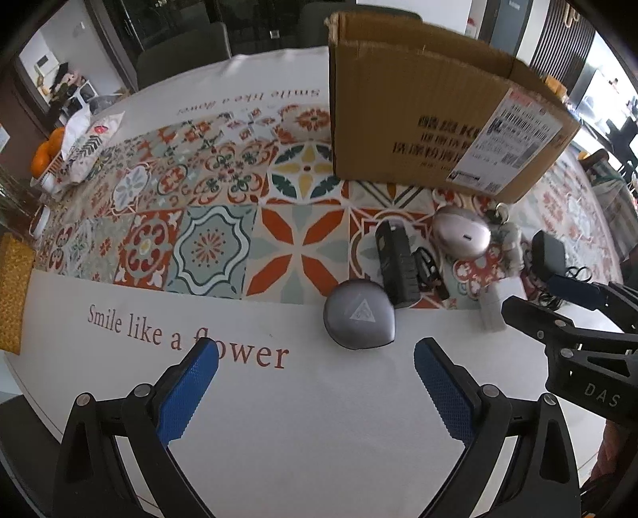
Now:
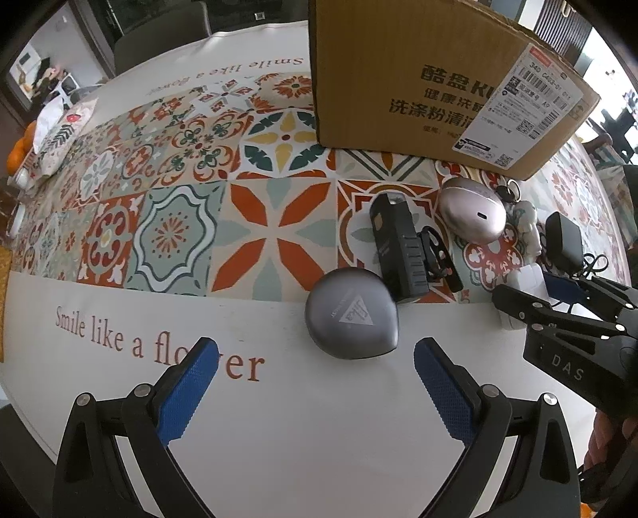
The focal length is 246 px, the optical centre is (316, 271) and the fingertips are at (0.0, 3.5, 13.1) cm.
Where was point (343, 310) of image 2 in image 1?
[352, 310]
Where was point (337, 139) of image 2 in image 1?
[350, 171]
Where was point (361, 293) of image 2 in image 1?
[367, 298]
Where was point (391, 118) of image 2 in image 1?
[394, 157]
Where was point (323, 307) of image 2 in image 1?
[337, 309]
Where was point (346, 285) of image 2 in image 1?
[355, 292]
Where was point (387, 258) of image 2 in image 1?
[387, 271]
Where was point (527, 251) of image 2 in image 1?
[511, 266]
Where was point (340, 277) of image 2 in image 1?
[351, 286]
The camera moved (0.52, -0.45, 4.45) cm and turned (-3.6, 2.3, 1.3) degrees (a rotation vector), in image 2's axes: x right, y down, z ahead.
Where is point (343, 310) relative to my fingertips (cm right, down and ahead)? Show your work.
Same point in image 1: (352, 310)
Lens distortion: small
With the camera's turn undone = (352, 310) rotated by (3.6, -2.3, -1.3) degrees = (342, 293)
Shift in y = 293 − 310 = -17 px
Pixels from centre = 293 − 271 = 22 px
Depth = (focal length × move down − pixels from centre × move ahead) / shift = (246 × (-0.45) − 22 × 4.45) / (-17) = (-110.7 − 97.9) / (-17) = -208.6 / (-17) = 12.3 cm
Right of the camera = (x − centre x) × depth / focal length = (343 − 316) × 12.3 / 246 = 1.4 cm
Down from the camera = (y − centre y) × depth / focal length = (310 − 271) × 12.3 / 246 = 2.0 cm
From the fingertips = (right, down, depth) − fingertips = (1.4, 2.0, 12.3) − (0.0, 3.5, 13.1) = (1.4, -1.5, -0.8) cm
Between the fingers? maybe
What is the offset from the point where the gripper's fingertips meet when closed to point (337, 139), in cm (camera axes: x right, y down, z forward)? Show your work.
Same point in image 1: (350, 171)
Lens distortion: too large to triangulate
Estimated depth ≈ 18.4 cm
Right of the camera ≈ 1.8 cm
Down from the camera ≈ -11.0 cm
From the fingertips = (right, down, depth) − fingertips = (1.8, -11.0, 18.4) − (0.0, 3.5, 13.1) = (1.8, -14.5, 5.3) cm
Between the fingers? no
